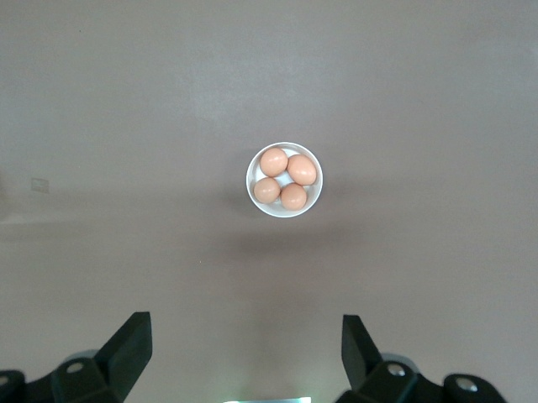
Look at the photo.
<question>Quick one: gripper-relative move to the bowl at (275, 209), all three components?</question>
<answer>2.1 cm right; 0.7 cm up; 36.4 cm forward</answer>
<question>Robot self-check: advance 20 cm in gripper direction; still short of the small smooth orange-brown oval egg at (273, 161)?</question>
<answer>Yes</answer>
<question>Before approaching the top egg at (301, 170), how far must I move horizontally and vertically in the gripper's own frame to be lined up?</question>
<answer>6.1 cm right; 7.0 cm up</answer>
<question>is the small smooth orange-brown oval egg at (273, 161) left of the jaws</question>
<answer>No</answer>
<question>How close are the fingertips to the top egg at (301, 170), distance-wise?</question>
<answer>36.3 cm</answer>
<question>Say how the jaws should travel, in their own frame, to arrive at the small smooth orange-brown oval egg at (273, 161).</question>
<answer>1.8 cm right; 8.3 cm up; 34.7 cm forward</answer>
